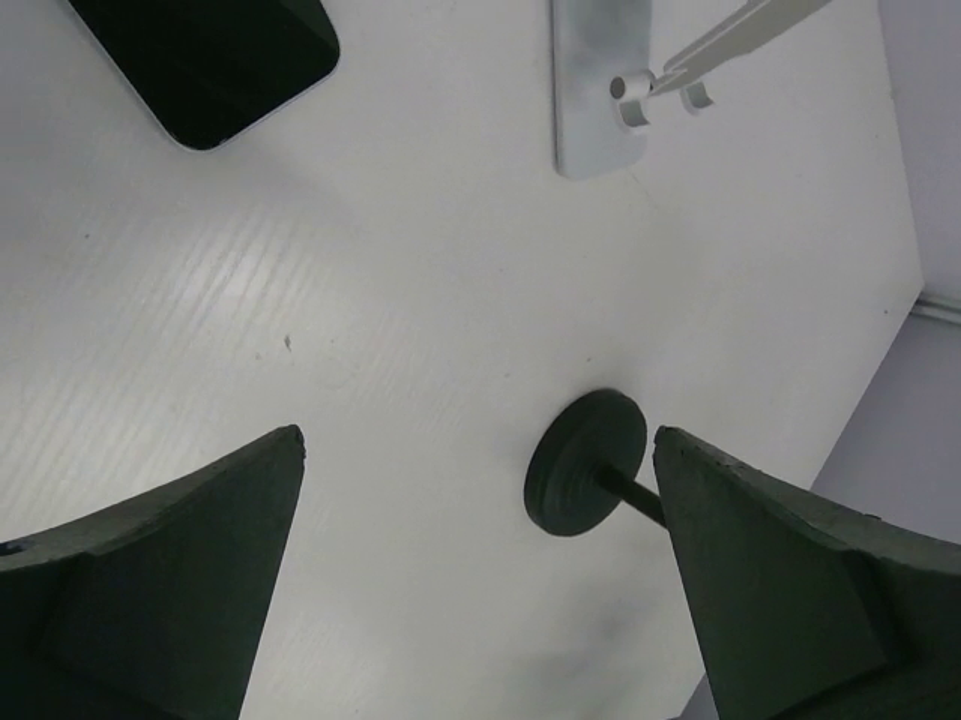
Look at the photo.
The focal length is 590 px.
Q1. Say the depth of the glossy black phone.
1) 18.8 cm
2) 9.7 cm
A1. 1)

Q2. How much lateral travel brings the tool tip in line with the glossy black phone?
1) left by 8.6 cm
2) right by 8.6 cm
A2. 1)

